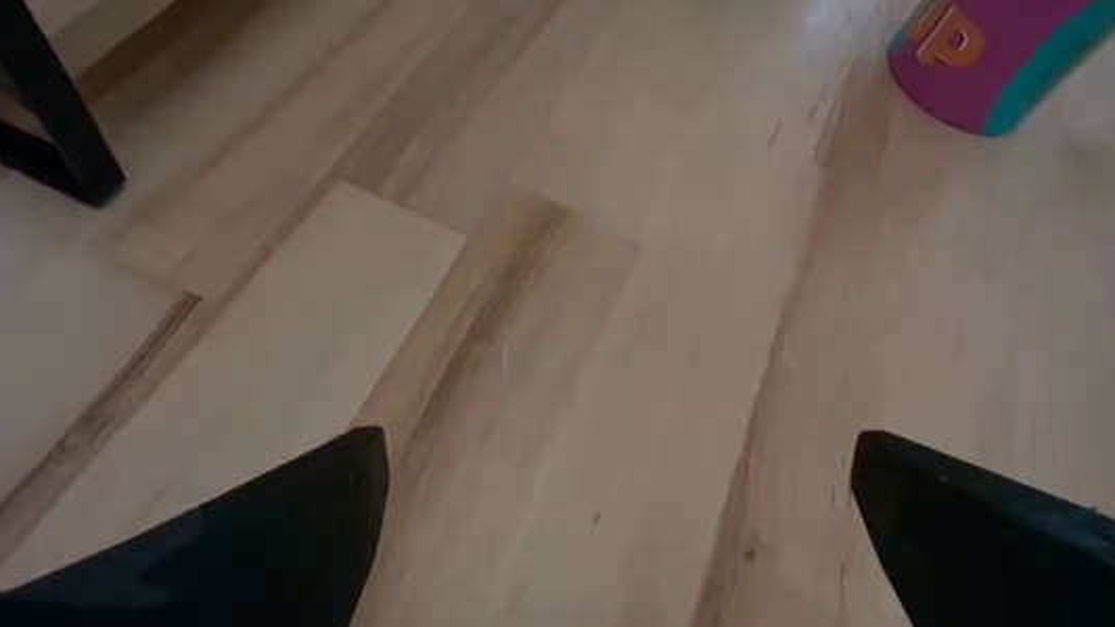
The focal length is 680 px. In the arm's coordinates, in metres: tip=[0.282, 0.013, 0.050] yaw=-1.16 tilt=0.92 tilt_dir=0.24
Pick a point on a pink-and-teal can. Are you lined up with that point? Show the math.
Pink-and-teal can: at (1005, 42)
Going straight down, the gripper lands at: (562, 559)
Error right in the image ≈ 0.148 m
Error up in the image ≈ 0.174 m
Image right, in the arm's axes = (cos(yaw), sin(yaw)) = (cos(-1.16), sin(-1.16)) = (0.399, -0.917)
Image up, in the arm's axes = (-sin(yaw), cos(yaw)) = (0.917, 0.399)
Move = error right × image right + error up × image up = 0.148 × (0.399, -0.917) + 0.174 × (0.917, 0.399) = (0.219, -0.066) m
Target = tip + move = (0.282, 0.013) + (0.219, -0.066) = (0.501, -0.053) m
Length of the move = √(0.219² + (-0.066)²) = 0.229 m
Lined up (within 0.02 m)? 0.229 ≥ 0.02, so no
